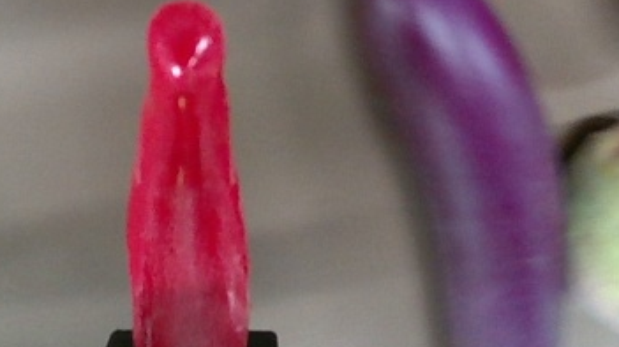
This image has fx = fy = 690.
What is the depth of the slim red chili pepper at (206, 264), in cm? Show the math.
Physical span ≈ 2.5 cm
Opposite edges: (129, 264), (249, 264)
Span in pixels = 249 − 129 = 120 px
Depth = focal length × physical span / span in pixels = 690 × 2.5 / 120 = 14.4 cm
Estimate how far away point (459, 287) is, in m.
0.221
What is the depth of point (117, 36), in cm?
19.5
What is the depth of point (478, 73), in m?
0.188
